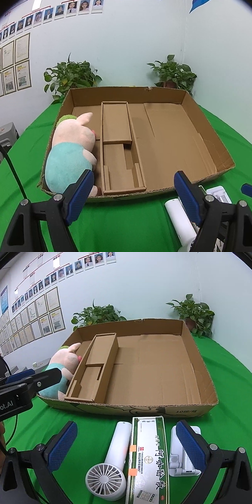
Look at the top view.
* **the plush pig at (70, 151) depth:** 214 millimetres
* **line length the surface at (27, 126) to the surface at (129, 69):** 1411 millimetres
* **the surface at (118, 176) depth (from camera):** 253 millimetres
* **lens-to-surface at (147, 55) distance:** 1137 millimetres
